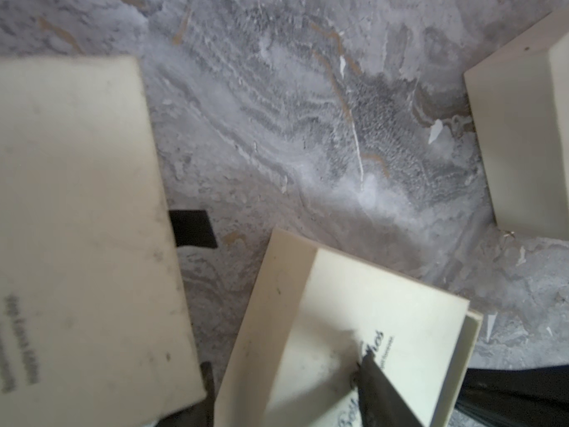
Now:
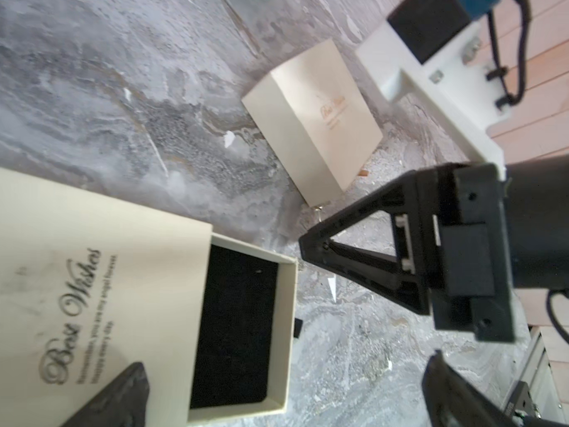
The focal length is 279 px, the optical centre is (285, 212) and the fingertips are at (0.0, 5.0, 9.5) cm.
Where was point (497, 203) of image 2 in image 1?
out of view
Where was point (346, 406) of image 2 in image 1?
out of view
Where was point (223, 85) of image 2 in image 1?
[448, 49]
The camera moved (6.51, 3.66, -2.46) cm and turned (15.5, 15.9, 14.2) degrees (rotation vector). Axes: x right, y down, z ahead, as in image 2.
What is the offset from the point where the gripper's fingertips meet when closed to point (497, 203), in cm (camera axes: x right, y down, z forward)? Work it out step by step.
Match in image 1: out of view, so can't triangulate
Depth ≈ 9.7 cm
Right of the camera = (x − centre x) × depth ÷ focal length = (497 − 285) × 9.7 ÷ 279 = 7.4 cm
Down from the camera = (y − centre y) × depth ÷ focal length = (203 − 212) × 9.7 ÷ 279 = -0.3 cm
Offset = (right, down, depth) − fingertips = (7.4, -0.3, 9.7) − (0.0, 5.0, 9.5) = (7.4, -5.3, 0.2) cm
Between the fingers? no
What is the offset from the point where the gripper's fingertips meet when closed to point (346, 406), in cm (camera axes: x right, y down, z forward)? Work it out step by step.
Match in image 1: out of view, so can't triangulate
Depth ≈ 20.3 cm
Right of the camera ≈ 4.5 cm
Down from the camera ≈ 13.2 cm
Offset = (right, down, depth) − fingertips = (4.5, 13.2, 20.3) − (0.0, 5.0, 9.5) = (4.5, 8.2, 10.8) cm
Between the fingers? no
